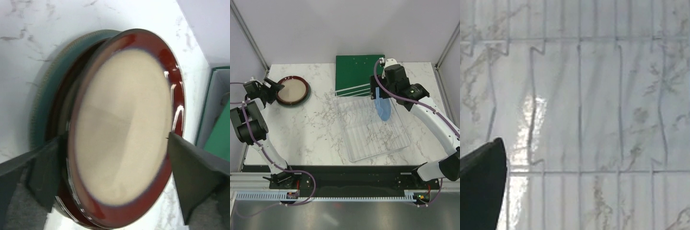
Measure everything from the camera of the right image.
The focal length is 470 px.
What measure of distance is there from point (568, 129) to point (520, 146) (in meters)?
0.044

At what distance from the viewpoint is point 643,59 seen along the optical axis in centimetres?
39.3

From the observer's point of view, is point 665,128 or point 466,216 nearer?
point 466,216

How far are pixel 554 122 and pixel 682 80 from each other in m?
0.116

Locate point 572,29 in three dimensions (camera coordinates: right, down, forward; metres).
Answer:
(-0.002, -0.075, 0.406)

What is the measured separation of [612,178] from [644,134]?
4.6cm

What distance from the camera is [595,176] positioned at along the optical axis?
0.402m

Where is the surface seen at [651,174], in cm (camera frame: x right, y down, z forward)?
(6.5, 5.0, 39.0)

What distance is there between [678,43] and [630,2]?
0.055 metres

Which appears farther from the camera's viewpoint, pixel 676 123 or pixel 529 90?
pixel 529 90

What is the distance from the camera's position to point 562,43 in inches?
16.07

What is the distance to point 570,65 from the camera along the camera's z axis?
1.334 ft

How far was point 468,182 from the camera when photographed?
0.122 m

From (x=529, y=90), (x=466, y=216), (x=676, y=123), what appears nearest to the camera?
(x=466, y=216)

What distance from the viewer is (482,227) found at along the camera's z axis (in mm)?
132

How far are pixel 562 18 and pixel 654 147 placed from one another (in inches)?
5.44

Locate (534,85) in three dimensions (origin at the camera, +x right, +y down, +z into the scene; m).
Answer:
(-0.035, -0.026, 0.413)

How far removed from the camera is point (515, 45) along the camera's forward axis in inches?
16.43

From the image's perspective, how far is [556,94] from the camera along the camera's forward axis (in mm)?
409

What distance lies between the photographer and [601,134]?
1.315 ft

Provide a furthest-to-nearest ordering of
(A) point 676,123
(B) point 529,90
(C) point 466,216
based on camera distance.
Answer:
(B) point 529,90, (A) point 676,123, (C) point 466,216

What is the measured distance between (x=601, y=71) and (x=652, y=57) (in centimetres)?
4.6
